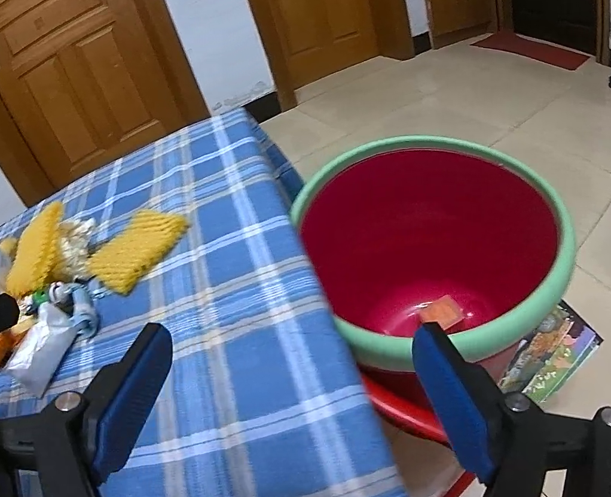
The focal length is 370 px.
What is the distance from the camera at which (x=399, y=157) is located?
1.222 feet

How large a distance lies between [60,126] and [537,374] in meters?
1.998

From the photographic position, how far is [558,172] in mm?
1029

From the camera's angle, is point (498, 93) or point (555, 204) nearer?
point (555, 204)

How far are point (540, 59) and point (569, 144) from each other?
1061mm

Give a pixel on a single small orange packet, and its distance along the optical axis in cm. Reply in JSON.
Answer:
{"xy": [442, 311], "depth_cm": 44.6}

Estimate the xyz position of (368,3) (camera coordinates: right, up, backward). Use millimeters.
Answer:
(415, 1524, -1914)

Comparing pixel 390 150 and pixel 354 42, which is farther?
pixel 354 42

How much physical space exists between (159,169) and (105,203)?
78 mm

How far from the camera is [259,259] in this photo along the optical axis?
26.2cm

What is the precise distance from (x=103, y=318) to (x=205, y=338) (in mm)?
103

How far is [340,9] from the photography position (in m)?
1.851

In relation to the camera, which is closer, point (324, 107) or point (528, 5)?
point (324, 107)

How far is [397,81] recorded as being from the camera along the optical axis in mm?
1802

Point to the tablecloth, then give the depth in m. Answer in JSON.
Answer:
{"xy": [230, 443], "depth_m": 0.171}

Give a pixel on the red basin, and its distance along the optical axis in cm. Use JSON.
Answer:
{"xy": [433, 245], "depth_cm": 43.8}

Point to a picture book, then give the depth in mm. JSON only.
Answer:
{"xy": [553, 347], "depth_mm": 409}

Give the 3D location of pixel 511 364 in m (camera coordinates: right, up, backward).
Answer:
(0.275, -0.157, -0.418)

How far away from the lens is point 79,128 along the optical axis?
4.953 ft

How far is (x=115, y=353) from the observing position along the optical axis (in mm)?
231

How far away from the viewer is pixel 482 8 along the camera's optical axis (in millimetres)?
2051

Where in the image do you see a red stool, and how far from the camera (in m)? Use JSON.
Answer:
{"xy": [409, 407], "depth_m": 0.228}
